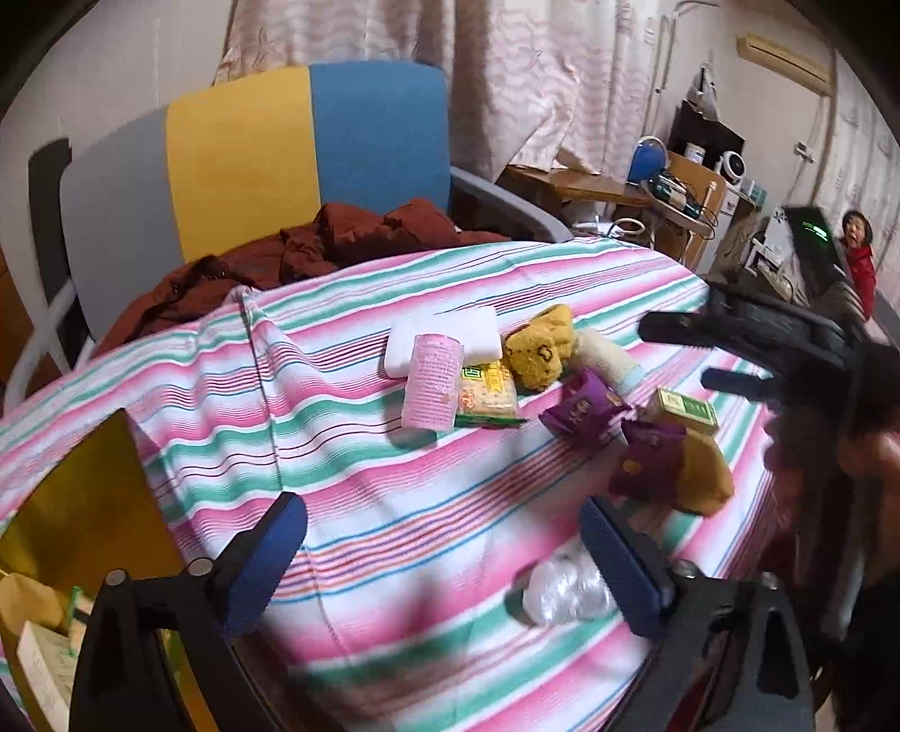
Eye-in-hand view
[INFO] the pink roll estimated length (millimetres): 65
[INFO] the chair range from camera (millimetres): 645
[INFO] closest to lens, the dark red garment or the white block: white block
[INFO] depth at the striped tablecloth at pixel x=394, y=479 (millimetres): 223
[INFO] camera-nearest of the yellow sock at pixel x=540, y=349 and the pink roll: pink roll
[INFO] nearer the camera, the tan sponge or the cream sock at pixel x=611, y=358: tan sponge
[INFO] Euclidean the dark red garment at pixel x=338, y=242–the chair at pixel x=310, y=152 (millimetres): 341
